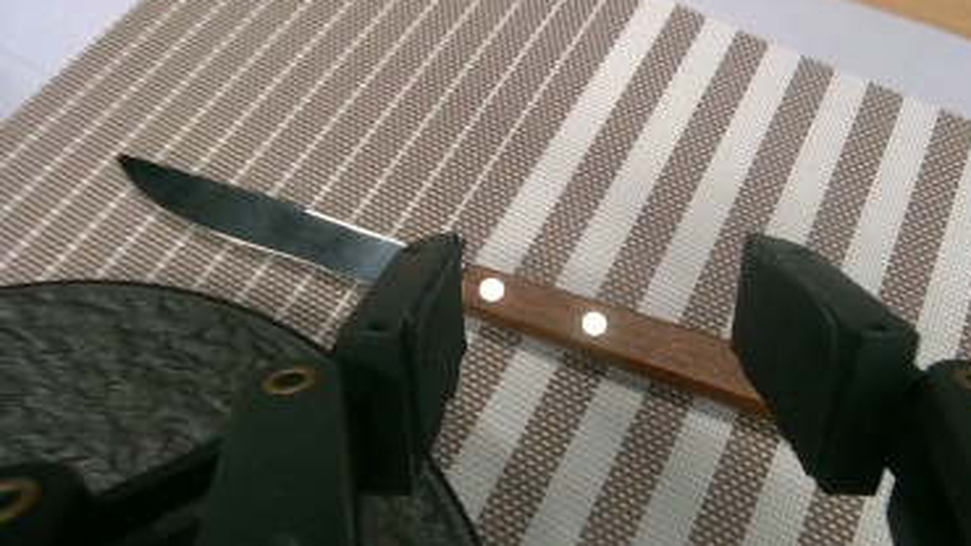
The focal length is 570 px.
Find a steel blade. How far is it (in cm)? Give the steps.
Pixel: (261, 219)
Edges: (247, 240), (262, 195)
Apparent size = sqrt((262 - 247)^2 + (240 - 195)^2) = 47 px
Actual size: about 1.3 cm
Depth = focal length * actual size / apparent size = 570 * 1.3 / 47 = 15.8 cm
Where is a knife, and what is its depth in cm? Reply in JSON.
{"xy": [678, 355], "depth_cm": 13.8}
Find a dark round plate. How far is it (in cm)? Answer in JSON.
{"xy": [129, 355], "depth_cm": 12.7}
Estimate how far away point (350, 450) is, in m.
0.060
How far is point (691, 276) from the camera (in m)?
0.154
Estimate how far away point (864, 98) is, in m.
0.178
